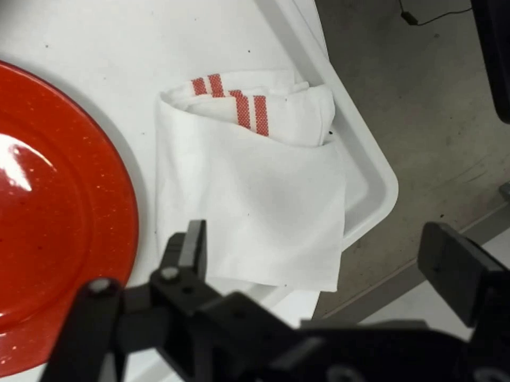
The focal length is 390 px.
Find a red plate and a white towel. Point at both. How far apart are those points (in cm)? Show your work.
Red plate: at (19, 220), depth ≈ 31.0 cm
White towel: at (251, 176), depth ≈ 33.3 cm
Difference across the image ≈ 18.8 cm
Depth difference = 33.3 - 31.0 = 2.3 cm
Straight-line distance = √(difference across the image² + depth difference²) = √(18.8² + 2.3²) = 18.9 cm
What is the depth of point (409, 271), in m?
1.351
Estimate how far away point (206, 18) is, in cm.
31.2
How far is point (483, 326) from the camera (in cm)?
9.0
